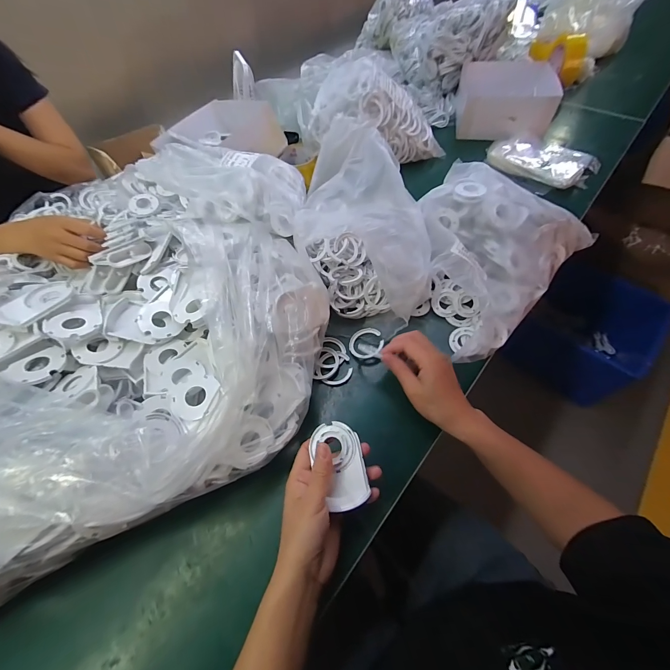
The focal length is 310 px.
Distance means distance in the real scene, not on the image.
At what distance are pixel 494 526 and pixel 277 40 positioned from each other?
2299mm

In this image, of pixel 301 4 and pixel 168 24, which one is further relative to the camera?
pixel 301 4

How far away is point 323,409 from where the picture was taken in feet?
1.39

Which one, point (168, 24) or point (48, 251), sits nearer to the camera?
point (48, 251)

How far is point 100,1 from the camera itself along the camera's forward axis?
114.5cm

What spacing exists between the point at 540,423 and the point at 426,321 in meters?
1.04

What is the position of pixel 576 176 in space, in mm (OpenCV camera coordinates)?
(489, -320, 626)

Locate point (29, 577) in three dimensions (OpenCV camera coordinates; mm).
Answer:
(-280, 222, 283)

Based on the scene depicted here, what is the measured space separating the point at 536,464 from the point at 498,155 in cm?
63.1

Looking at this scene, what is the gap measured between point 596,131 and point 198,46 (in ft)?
5.55

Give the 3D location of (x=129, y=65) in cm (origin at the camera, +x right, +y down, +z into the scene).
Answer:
(-87.0, -114.3, 130.9)

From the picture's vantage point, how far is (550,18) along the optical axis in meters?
0.91

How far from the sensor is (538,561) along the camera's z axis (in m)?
0.47

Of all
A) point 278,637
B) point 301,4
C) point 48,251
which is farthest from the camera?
point 301,4

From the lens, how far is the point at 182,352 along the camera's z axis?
0.40 metres

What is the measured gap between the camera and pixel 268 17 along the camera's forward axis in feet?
5.18

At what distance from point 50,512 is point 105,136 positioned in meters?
1.67

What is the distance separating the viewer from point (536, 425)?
1.21 meters

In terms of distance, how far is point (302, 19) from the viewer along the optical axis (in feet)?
5.49

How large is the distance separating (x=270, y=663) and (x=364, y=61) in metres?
0.85

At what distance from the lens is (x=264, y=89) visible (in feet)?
2.39

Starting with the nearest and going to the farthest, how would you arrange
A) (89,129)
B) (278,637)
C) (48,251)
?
(278,637) → (48,251) → (89,129)

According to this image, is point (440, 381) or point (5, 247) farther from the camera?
point (5, 247)
